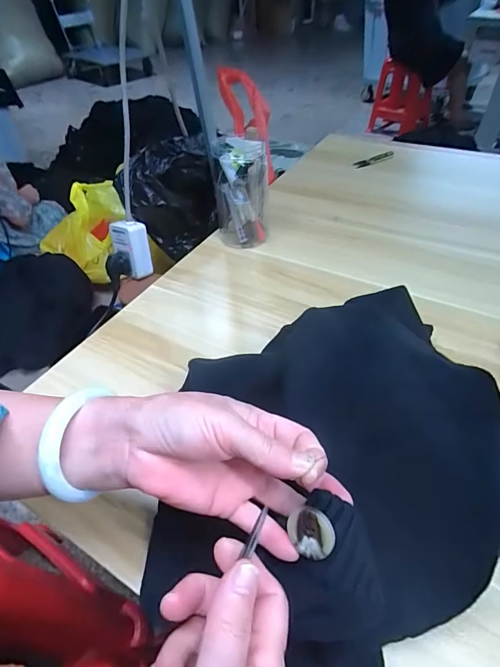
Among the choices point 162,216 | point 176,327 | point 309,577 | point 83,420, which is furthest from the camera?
point 162,216

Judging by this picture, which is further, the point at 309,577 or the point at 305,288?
the point at 305,288

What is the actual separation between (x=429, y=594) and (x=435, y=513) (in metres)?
0.050

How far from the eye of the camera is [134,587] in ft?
0.992

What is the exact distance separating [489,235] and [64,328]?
0.745 m

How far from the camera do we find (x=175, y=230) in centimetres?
66.1

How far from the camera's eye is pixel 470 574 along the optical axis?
24.3 cm

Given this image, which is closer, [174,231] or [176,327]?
[176,327]

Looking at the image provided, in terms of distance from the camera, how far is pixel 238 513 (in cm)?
22.6

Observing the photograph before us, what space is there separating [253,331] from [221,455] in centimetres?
30.6

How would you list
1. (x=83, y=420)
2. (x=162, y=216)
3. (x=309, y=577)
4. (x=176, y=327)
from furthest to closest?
(x=162, y=216)
(x=176, y=327)
(x=83, y=420)
(x=309, y=577)

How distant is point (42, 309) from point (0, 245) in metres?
0.860

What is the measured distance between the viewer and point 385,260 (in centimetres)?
58.4

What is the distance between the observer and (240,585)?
0.170 m

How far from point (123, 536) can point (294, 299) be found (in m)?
0.349

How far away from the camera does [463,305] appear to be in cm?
50.5

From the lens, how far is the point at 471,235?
61.5 cm

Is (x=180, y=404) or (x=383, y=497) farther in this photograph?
(x=383, y=497)

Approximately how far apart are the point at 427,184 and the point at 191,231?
46.3cm

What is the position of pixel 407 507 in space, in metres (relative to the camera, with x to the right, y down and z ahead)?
(0.102, 0.113, 0.248)

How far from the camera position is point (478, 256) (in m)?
0.582

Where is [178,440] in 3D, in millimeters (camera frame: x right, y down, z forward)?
(-38, 56, 201)

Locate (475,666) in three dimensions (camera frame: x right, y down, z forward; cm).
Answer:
(15.1, 22.3, 25.7)
